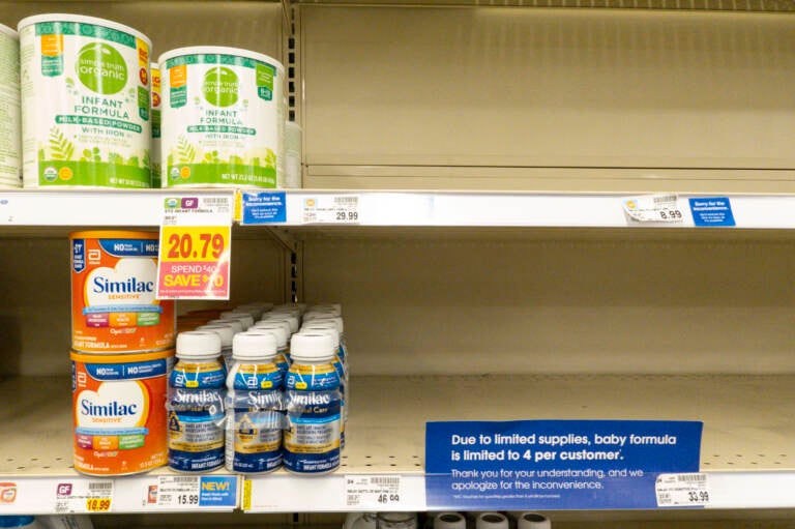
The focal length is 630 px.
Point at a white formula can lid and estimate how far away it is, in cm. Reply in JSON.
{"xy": [82, 21], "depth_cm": 62.9}
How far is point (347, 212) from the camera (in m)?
0.627
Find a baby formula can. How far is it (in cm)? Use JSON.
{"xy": [84, 104], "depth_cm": 62.6}
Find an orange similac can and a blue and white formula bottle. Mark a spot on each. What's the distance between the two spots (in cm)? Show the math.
Orange similac can: at (120, 412), depth: about 63.2 cm
Blue and white formula bottle: at (197, 404), depth: about 62.9 cm
Offset across the image: about 7.9 cm
Depth offset = 63.2 - 62.9 = 0.3 cm
Distance = sqrt(offset across the image^2 + depth offset^2) = sqrt(7.9^2 + 0.3^2) = 7.9 cm
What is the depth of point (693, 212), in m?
0.639
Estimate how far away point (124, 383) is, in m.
0.633
